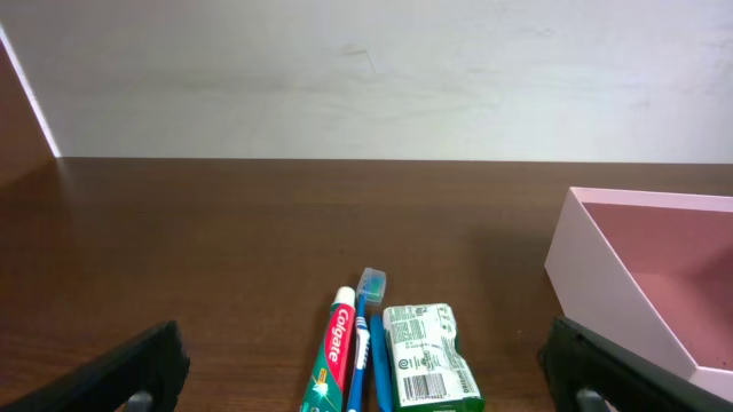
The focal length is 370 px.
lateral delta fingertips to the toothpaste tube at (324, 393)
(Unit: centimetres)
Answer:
It comes to 2.8 centimetres left.
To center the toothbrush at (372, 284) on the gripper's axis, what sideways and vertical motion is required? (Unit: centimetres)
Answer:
It's 0.5 centimetres right and 14.1 centimetres down.
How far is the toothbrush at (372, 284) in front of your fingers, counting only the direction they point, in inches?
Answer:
Estimated 8.0 inches.
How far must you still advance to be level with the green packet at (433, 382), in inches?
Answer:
The green packet at (433, 382): 3.6 inches.
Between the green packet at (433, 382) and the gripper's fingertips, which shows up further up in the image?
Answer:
The gripper's fingertips are further up in the image.
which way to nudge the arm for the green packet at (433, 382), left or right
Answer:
My answer: right.
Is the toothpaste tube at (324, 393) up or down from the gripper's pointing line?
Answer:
Go down.
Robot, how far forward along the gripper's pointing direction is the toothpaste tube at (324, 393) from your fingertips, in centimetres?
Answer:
9.6 centimetres.
